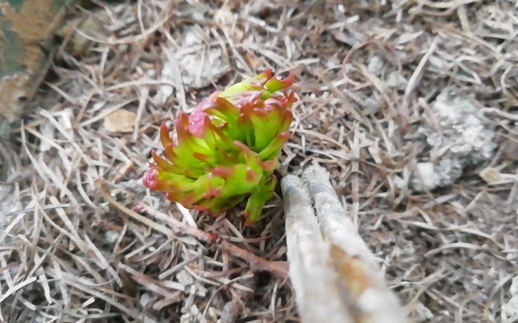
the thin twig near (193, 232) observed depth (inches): 6.7
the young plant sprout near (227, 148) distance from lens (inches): 6.0
